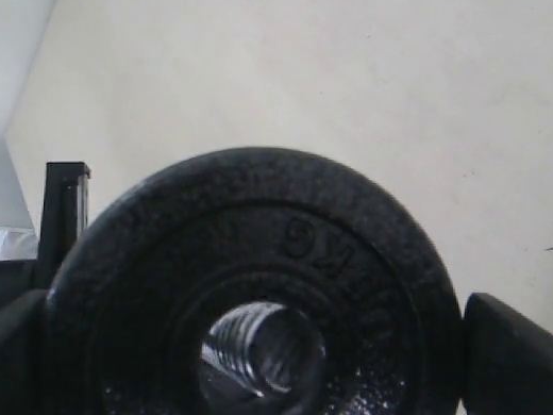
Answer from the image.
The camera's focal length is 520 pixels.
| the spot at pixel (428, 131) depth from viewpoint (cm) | 29.3 |
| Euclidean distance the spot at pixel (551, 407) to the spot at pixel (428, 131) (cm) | 23.1 |
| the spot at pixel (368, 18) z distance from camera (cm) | 33.0 |
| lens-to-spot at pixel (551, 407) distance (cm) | 7.9 |
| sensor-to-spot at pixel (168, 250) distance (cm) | 9.5 |
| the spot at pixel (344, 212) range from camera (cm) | 10.1 |
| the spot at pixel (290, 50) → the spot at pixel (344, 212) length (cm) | 30.0 |
